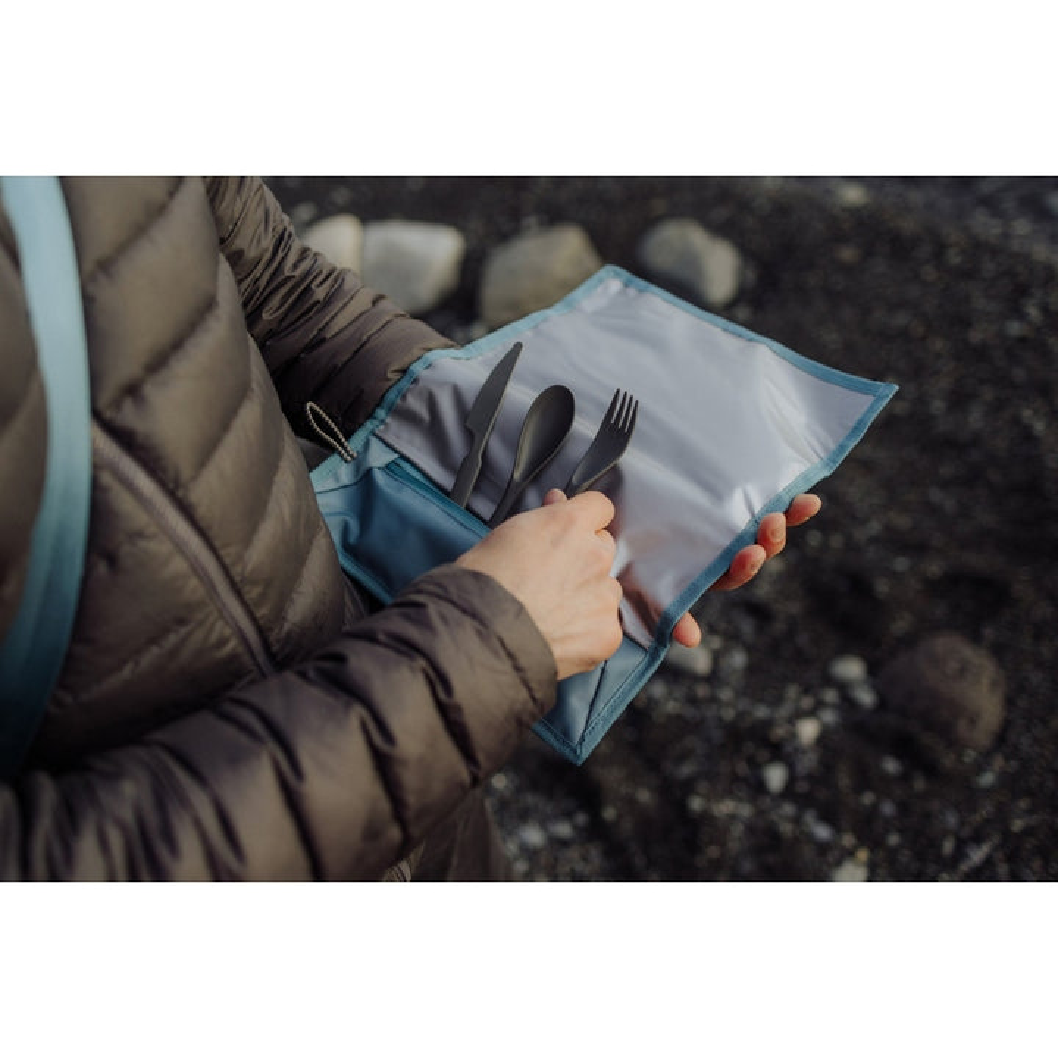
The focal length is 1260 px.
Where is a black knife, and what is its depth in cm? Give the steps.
Location: (484, 423)
Opposite edges: (457, 503), (515, 343)
Size in the image = sqrt((515 - 457)^2 + (503 - 343)^2) = 170 px
Physical size: about 11.2 cm
Depth = focal length * physical size / size in the image = 1260 * 11.2 / 170 = 83.0 cm
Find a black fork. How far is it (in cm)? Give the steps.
Location: (606, 443)
Opposite edges: (573, 495), (634, 397)
Size in the image = sqrt((634 - 573)^2 + (495 - 397)^2) = 115 px
Physical size: about 7.4 cm
Depth = focal length * physical size / size in the image = 1260 * 7.4 / 115 = 81.1 cm
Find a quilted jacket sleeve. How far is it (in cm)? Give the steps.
Location: (312, 310)
Opposite edges: (209, 181), (379, 398)
Size in the image = sqrt((379 - 209)^2 + (398 - 181)^2) = 276 px
Physical size: about 18.8 cm
Depth = focal length * physical size / size in the image = 1260 * 18.8 / 276 = 85.8 cm
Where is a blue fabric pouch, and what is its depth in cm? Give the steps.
Location: (657, 491)
Opposite edges: (326, 522), (895, 390)
Size in the image = sqrt((895 - 326)^2 + (522 - 390)^2) = 584 px
Physical size: about 38.8 cm
Depth = focal length * physical size / size in the image = 1260 * 38.8 / 584 = 83.7 cm
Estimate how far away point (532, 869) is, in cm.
118.4
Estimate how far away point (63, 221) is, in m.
0.581
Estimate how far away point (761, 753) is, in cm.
123.9
